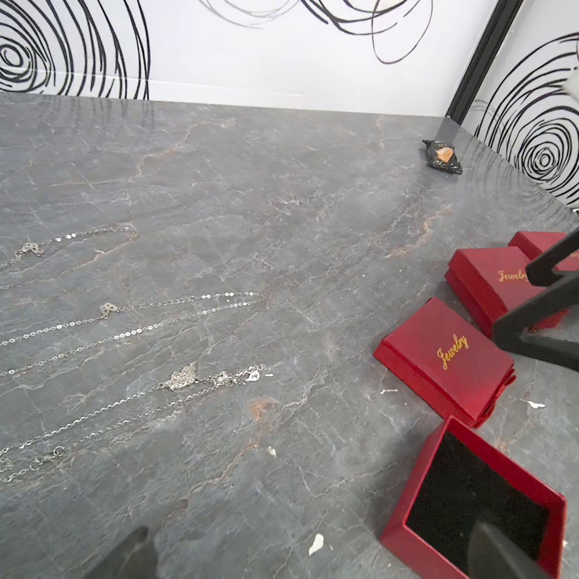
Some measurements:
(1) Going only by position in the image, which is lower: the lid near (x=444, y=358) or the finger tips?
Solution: the finger tips
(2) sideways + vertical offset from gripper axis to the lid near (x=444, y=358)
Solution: 10.4 cm to the right and 5.9 cm down
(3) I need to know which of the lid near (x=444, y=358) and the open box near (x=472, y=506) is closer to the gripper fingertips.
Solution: the open box
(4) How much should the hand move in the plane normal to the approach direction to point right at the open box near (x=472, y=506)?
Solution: 9.4 cm to the right and 9.4 cm down
